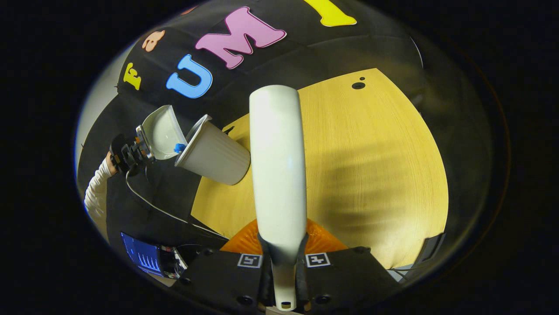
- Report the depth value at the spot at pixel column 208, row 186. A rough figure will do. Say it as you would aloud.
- seventy-two centimetres
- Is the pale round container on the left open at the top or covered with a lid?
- It is open at the top.
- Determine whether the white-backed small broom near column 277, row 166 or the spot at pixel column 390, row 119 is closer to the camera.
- the white-backed small broom near column 277, row 166
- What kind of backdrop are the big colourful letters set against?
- A black backdrop
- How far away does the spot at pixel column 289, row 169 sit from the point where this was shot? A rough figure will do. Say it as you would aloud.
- ten centimetres
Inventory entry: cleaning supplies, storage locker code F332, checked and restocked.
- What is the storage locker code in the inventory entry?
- The storage locker code is F332.
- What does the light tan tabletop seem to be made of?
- It seems to be made of wood or a wood-look laminate.
